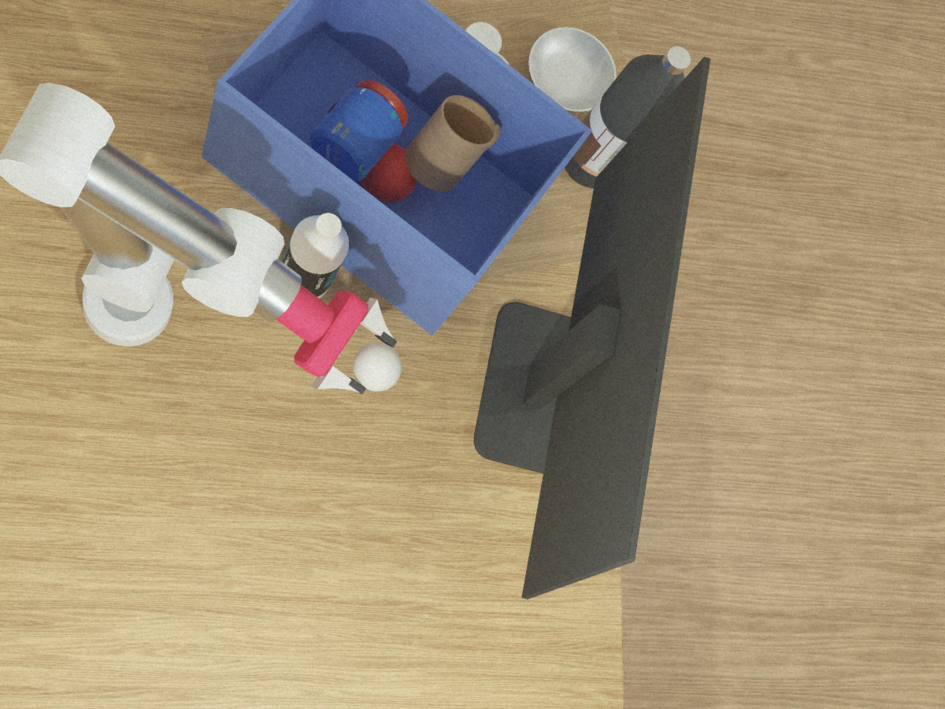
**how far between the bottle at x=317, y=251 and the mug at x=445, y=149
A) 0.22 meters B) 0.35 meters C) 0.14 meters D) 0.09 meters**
A

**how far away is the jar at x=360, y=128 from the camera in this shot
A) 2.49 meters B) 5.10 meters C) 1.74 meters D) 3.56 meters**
C

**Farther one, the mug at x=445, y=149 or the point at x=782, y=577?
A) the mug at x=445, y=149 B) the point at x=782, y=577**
B

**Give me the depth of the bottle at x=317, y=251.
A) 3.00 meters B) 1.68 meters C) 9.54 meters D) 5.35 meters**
B

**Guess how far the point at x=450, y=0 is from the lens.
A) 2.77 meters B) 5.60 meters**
A

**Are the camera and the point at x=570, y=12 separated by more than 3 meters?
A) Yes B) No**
B

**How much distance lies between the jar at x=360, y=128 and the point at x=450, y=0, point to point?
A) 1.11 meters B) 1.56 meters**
A

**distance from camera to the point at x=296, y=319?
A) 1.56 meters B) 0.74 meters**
A

